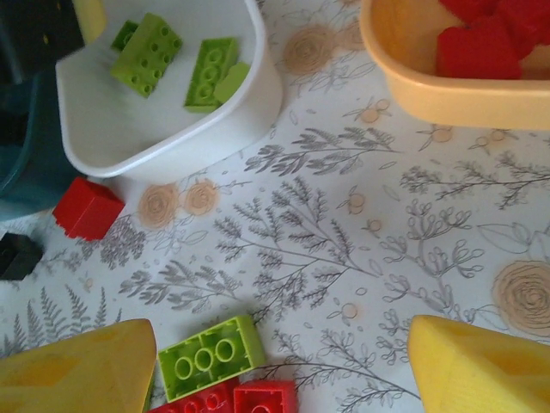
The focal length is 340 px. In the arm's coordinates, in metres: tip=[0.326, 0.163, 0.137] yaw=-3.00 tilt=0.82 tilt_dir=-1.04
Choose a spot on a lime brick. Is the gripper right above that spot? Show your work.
Lime brick: at (210, 354)
Spot straight below the gripper: (355, 320)
Error right in the image ≈ -0.087 m
Error up in the image ≈ -0.020 m
Image right, in the arm's axes = (cos(yaw), sin(yaw)) = (cos(-3.00), sin(-3.00)) = (-0.990, -0.141)
Image up, in the arm's axes = (-sin(yaw), cos(yaw)) = (0.141, -0.990)
Move = error right × image right + error up × image up = -0.087 × (-0.990, -0.141) + (-0.020) × (0.141, -0.990) = (0.083, 0.032) m
Goal = tip + move = (0.326, 0.163) + (0.083, 0.032) = (0.409, 0.195) m
Distance to move = √(0.083² + 0.032²) = 0.089 m
Lined up (within 0.02 m)? 0.089 ≥ 0.02, so no
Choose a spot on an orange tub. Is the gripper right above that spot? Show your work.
Orange tub: at (447, 90)
Spot straight below the gripper: (355, 320)
Error right in the image ≈ 0.061 m
Error up in the image ≈ 0.099 m
Image right, in the arm's axes = (cos(yaw), sin(yaw)) = (cos(-3.00), sin(-3.00)) = (-0.990, -0.141)
Image up, in the arm's axes = (-sin(yaw), cos(yaw)) = (0.141, -0.990)
Move = error right × image right + error up × image up = 0.061 × (-0.990, -0.141) + 0.099 × (0.141, -0.990) = (-0.046, -0.107) m
Goal = tip + move = (0.326, 0.163) + (-0.046, -0.107) = (0.280, 0.056) m
Distance to move = √((-0.046)² + (-0.107)²) = 0.116 m
Lined up (within 0.02 m)? 0.116 ≥ 0.02, so no
